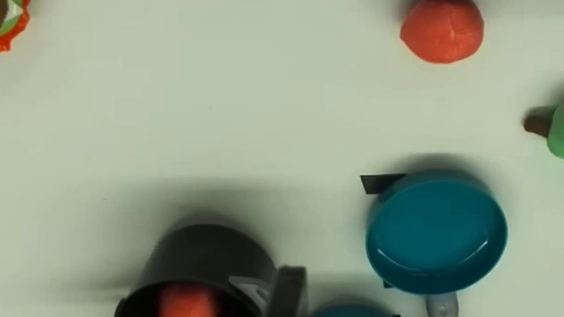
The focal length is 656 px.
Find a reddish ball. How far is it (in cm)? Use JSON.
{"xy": [188, 309], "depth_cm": 51.6}
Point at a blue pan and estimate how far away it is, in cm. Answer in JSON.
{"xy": [438, 232], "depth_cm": 54.4}
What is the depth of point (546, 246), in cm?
56.4
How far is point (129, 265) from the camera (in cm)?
56.0
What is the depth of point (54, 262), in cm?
55.5
